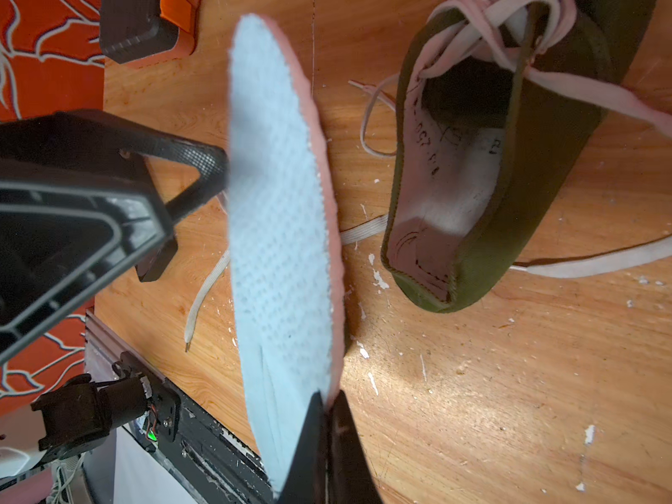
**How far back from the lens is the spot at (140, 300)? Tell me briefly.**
The estimated depth of the spot at (140, 300) from the camera is 50.6 cm.

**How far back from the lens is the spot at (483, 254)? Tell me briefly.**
The estimated depth of the spot at (483, 254) from the camera is 16.5 cm.

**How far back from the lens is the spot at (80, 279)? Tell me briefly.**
The estimated depth of the spot at (80, 279) from the camera is 9.2 cm.

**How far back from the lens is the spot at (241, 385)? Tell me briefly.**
The estimated depth of the spot at (241, 385) from the camera is 36.4 cm.

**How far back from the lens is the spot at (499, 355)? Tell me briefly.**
The estimated depth of the spot at (499, 355) from the camera is 20.9 cm.

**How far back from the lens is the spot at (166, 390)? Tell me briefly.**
The estimated depth of the spot at (166, 390) from the camera is 45.5 cm.

